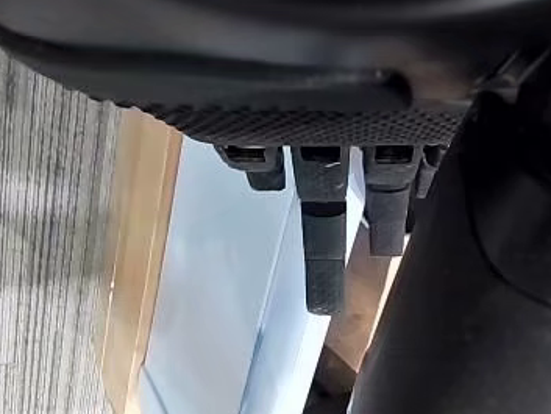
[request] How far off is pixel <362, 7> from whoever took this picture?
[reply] 4.9 centimeters.
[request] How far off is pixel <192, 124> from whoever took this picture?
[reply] 8.5 centimeters.
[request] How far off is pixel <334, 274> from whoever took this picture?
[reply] 16.8 centimeters.
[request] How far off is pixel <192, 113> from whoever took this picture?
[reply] 8.0 centimeters.
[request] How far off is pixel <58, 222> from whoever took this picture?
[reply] 60.5 centimeters.
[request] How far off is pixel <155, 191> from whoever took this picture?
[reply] 51.0 centimeters.
